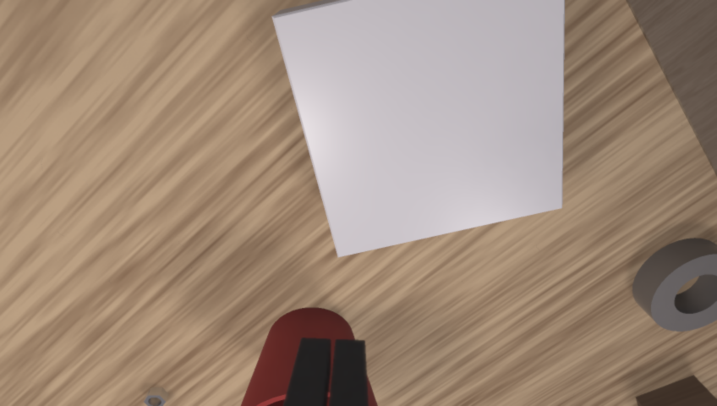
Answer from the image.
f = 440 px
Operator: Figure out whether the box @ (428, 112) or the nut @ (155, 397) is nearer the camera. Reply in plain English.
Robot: The box is nearer.
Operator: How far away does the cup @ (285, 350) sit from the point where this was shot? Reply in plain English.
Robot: Around 24.6 cm.
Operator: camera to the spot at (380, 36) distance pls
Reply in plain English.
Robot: About 17.2 cm from the camera.
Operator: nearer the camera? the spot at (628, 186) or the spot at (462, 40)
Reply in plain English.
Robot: The spot at (462, 40), by the look of it.
